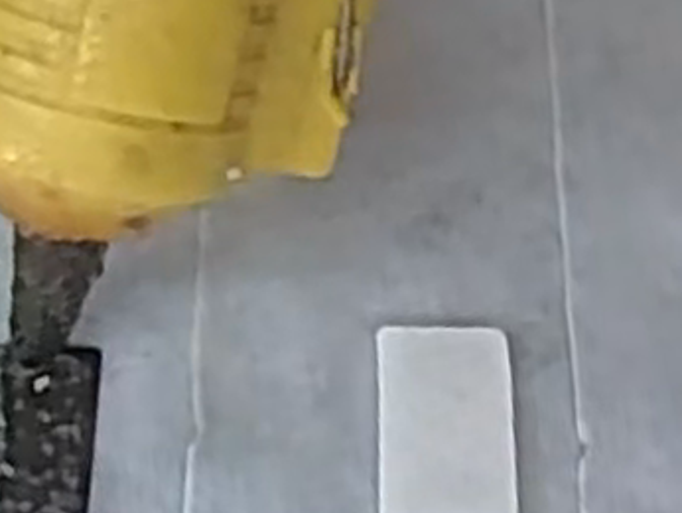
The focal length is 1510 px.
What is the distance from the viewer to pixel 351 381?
0.216 metres

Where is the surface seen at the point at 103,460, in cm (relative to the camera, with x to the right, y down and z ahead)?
(-3.3, 2.8, 20.9)

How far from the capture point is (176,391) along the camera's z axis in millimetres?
215

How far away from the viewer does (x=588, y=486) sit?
208 mm

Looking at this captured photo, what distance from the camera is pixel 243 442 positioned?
20.9 cm

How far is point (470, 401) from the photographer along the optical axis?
210 millimetres

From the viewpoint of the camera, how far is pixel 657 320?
0.726ft

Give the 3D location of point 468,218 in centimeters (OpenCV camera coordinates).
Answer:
(1.9, -0.6, 23.1)

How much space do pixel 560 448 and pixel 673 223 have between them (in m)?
0.042

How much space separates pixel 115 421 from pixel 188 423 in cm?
1.0

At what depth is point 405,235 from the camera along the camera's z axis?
0.752 ft

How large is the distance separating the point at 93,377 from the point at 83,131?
44 mm

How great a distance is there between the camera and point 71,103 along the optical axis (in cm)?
18.3

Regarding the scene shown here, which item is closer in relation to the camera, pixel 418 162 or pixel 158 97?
pixel 158 97

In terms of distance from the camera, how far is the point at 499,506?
203 mm

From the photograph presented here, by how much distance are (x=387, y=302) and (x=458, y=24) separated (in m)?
0.054

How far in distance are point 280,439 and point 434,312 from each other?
3.0cm

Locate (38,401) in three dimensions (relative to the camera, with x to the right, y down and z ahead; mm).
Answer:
(-42, 20, 211)

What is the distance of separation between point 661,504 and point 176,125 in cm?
8.3
